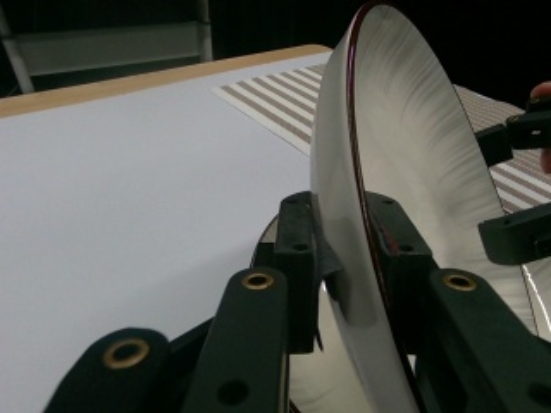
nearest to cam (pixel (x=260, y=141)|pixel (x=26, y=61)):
Pixel (x=260, y=141)
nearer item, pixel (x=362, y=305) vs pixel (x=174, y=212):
Pixel (x=362, y=305)
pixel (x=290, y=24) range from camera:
147.1 centimeters
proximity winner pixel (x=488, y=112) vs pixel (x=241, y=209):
Pixel (x=241, y=209)
